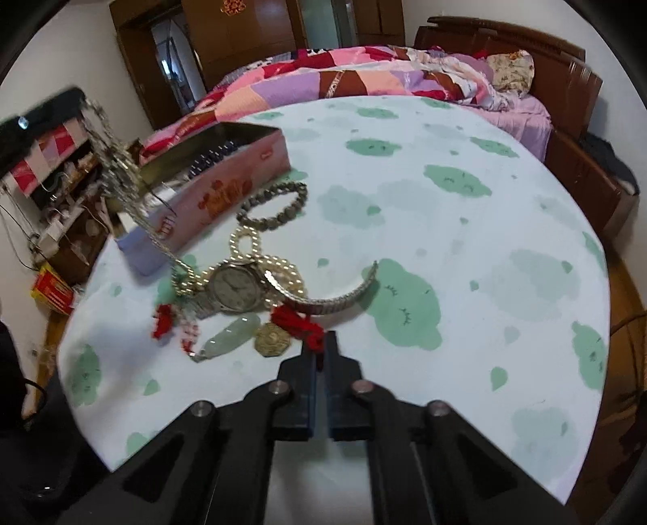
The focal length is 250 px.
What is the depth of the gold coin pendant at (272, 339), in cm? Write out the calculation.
True span ≈ 2.0 cm
Opposite edges: (262, 356), (280, 327)
Span in the image = √((280 − 262)² + (356 − 327)²) = 34 px
Depth = focal length × true span ÷ span in the image = 250 × 2.0 ÷ 34 = 14.7 cm
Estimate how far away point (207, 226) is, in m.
0.212
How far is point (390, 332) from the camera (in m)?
0.128
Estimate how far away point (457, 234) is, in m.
0.161
